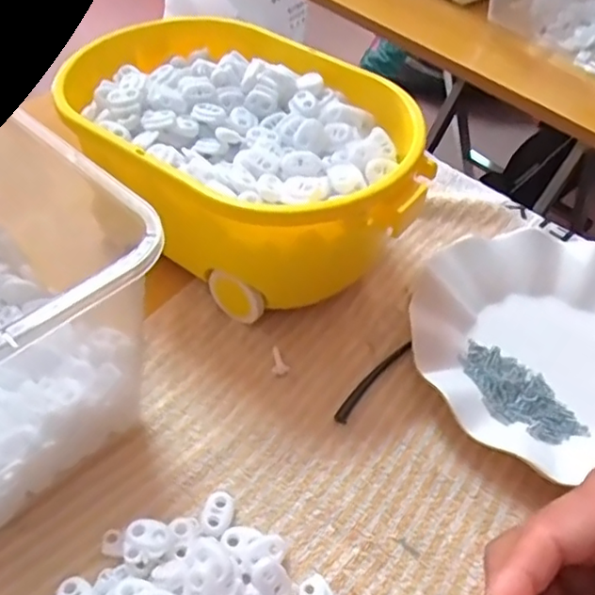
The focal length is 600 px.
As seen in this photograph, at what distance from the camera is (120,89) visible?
1.247 ft

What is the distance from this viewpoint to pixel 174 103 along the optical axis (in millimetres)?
384

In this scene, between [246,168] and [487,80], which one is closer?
[246,168]

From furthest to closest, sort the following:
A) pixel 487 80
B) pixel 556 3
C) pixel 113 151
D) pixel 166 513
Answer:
pixel 556 3, pixel 487 80, pixel 113 151, pixel 166 513

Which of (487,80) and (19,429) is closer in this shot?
(19,429)

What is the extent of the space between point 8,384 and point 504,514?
0.873 ft

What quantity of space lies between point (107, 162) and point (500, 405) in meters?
0.265

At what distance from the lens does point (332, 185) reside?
349 mm

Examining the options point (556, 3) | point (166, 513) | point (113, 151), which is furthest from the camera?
point (556, 3)

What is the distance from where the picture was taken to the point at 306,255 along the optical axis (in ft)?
1.115

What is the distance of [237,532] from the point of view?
11.70 inches

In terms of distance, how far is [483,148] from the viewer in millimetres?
1217

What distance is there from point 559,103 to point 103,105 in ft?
1.470

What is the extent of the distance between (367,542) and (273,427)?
79 mm

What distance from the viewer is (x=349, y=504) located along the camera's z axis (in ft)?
1.035

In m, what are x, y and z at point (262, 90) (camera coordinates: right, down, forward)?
(-0.023, -0.136, 0.395)

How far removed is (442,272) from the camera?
403 mm

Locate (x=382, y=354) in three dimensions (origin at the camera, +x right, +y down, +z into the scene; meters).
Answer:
(0.054, 0.036, 0.379)

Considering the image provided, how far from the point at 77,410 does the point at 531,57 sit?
61.0 centimetres

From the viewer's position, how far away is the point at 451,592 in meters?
0.289

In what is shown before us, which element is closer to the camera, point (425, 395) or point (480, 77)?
point (425, 395)

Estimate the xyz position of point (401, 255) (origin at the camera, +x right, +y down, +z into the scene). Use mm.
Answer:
(76, -31, 437)

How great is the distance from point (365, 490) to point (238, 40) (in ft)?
1.059
